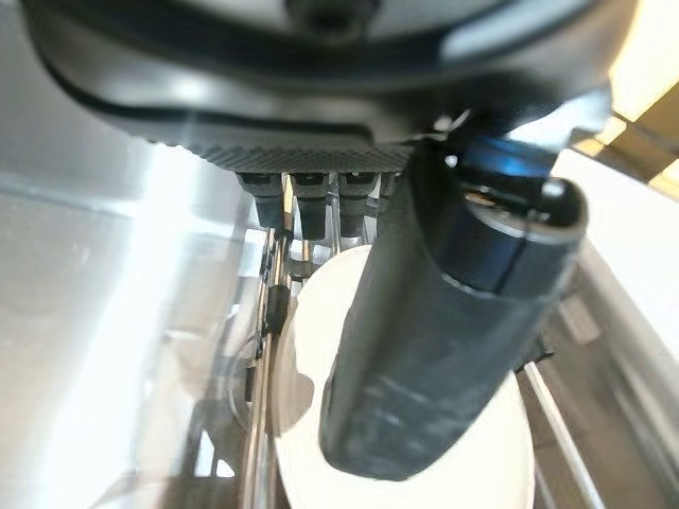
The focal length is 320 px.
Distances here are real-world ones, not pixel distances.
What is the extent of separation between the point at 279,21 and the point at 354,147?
0.025m

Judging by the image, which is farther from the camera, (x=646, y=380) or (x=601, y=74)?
(x=646, y=380)

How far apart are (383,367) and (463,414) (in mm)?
20

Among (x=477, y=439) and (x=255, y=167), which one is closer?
(x=255, y=167)

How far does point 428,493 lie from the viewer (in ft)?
0.603

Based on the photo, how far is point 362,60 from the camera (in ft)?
0.144

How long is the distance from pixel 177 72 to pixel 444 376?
0.210 ft

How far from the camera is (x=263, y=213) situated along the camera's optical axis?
0.512 ft

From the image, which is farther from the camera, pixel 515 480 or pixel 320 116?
pixel 515 480

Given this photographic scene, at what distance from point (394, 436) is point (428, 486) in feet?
0.481

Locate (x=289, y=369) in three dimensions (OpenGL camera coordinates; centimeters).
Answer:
(-3.0, -4.8, -15.3)

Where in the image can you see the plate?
(499,444)

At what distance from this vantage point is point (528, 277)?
0.048 metres

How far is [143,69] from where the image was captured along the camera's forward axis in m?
0.044

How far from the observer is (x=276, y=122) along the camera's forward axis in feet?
0.177

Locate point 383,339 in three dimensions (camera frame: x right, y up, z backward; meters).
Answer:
(0.006, -0.013, -0.060)

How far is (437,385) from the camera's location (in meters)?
0.060

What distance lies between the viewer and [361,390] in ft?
0.223
